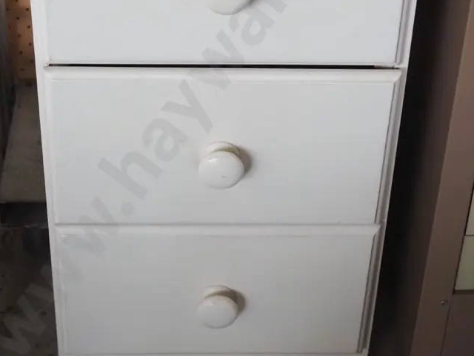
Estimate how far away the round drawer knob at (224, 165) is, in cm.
152.0
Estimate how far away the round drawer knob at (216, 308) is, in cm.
166.5
